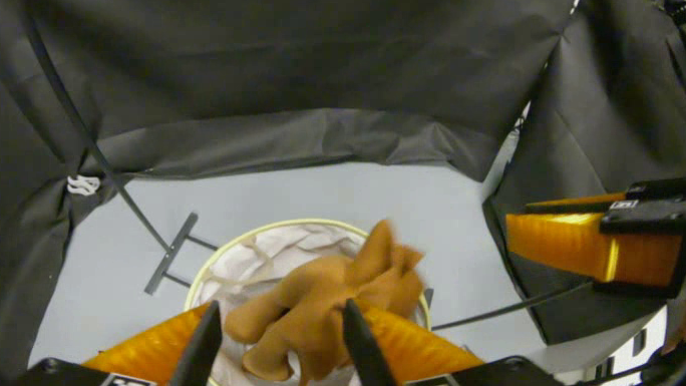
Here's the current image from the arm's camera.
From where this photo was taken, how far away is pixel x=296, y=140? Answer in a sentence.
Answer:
From where the picture was taken, pixel x=296, y=140 is about 97.2 centimetres away.
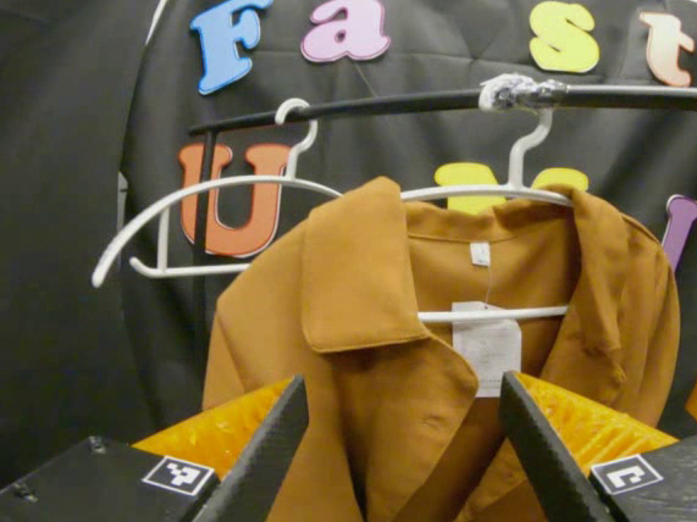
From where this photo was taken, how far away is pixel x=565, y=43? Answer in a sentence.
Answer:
From where the picture was taken, pixel x=565, y=43 is about 65.1 centimetres away.
